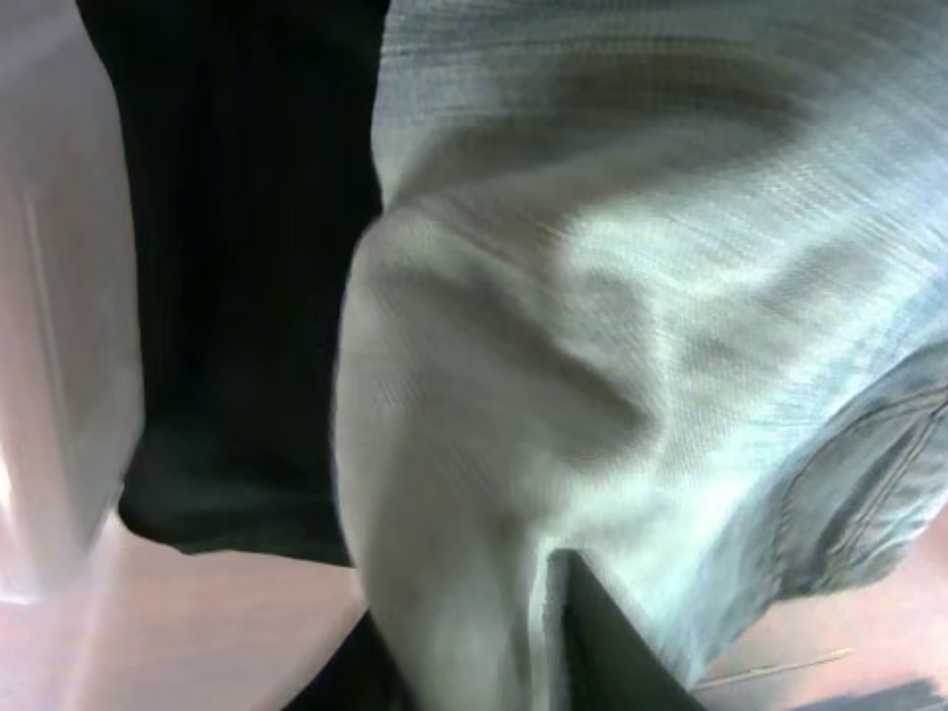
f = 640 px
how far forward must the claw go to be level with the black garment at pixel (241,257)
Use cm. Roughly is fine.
10
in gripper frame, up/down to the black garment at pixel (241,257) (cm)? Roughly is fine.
up by 2
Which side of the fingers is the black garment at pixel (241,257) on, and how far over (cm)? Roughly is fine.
left by 7
